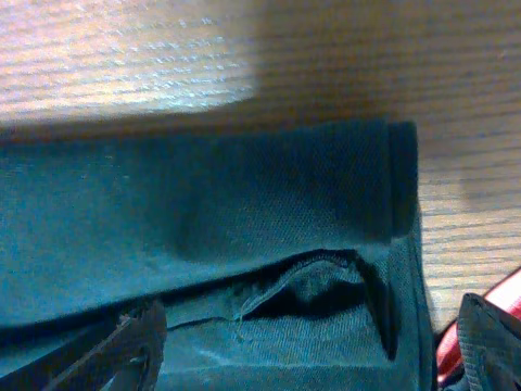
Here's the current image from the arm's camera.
<question>Along the approach direction, how far is the black fabric located at (x=253, y=227) past the fingertips? I need it in inches. Roughly is fine.</question>
<answer>1 inch</answer>
<question>To have my jaws aim straight at the black fabric located at (x=253, y=227), which way in my camera view: up or down?
(A) down
(B) up</question>
<answer>B</answer>
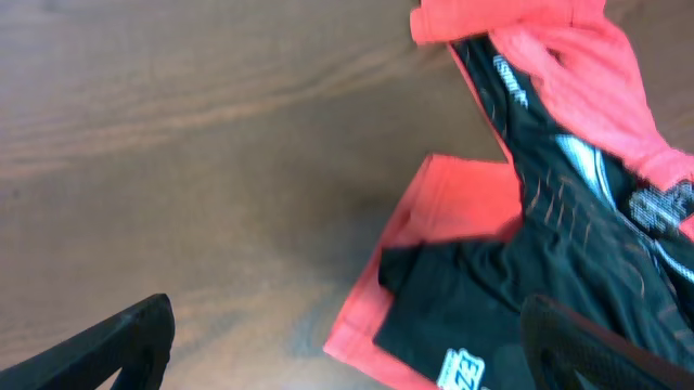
<question>Along the approach direction, how far is the white logo located at (x=502, y=66) past the fingertips?
(A) 10 inches
(B) 7 inches</question>
<answer>A</answer>
<question>To have my jaws aim straight at the white logo located at (x=502, y=66), which way in my camera view: up or down?
(A) up
(B) down</question>
<answer>A</answer>
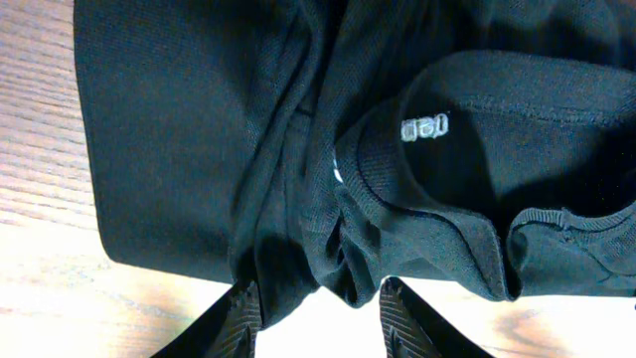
<question>Along the approach direction, how far is the black fabric located at (x=241, y=90) past the fingertips?
(A) 4 inches
(B) 2 inches</question>
<answer>B</answer>
<question>To have my jaws aim straight at the white logo located at (x=427, y=127), which way in my camera view: up or down?
(A) down
(B) up</question>
<answer>B</answer>
